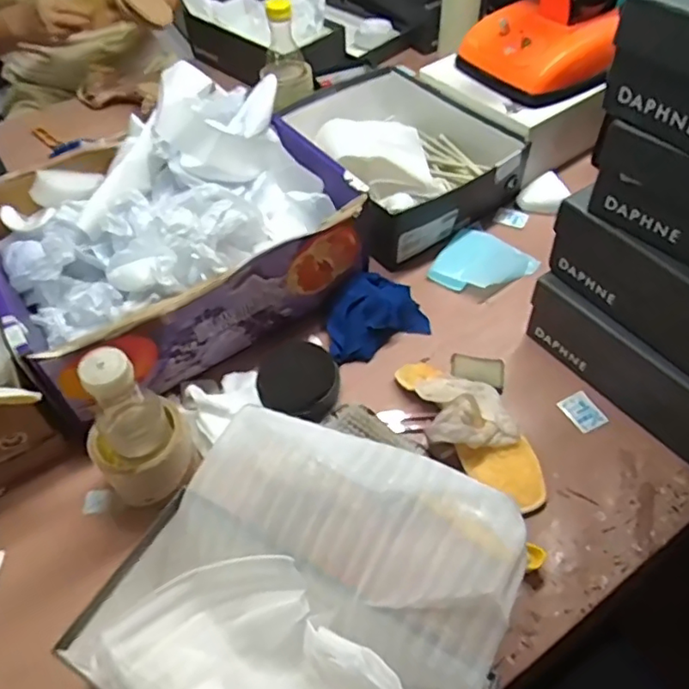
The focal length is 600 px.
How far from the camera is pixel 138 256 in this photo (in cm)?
61.7

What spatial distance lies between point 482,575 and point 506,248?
496 mm

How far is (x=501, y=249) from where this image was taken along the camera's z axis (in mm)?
812

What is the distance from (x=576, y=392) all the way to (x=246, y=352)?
0.39 meters

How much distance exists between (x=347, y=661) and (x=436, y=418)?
276 millimetres

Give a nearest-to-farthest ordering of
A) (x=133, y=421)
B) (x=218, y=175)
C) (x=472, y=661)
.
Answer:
1. (x=472, y=661)
2. (x=133, y=421)
3. (x=218, y=175)

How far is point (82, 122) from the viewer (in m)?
1.07

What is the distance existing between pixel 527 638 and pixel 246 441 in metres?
0.30

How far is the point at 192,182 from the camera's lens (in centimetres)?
73.2

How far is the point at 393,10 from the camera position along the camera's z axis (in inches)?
45.80

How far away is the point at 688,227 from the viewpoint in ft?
1.66

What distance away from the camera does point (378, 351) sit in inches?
28.60

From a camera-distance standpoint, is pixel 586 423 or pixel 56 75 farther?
pixel 56 75

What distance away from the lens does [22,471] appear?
2.025 feet

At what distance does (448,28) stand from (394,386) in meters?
0.70

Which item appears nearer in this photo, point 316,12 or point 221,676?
point 221,676

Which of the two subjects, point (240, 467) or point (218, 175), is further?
point (218, 175)

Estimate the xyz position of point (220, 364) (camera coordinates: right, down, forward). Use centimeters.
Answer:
(-15.3, 2.5, 73.5)

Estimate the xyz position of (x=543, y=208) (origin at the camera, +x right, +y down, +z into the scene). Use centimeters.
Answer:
(27.4, -18.8, 82.1)

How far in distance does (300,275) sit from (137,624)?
0.39m

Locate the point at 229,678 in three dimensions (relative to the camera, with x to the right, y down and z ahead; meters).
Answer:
(-0.085, 0.248, 0.443)

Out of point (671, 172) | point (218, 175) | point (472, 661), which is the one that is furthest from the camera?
point (218, 175)

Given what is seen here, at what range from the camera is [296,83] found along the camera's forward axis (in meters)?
0.98
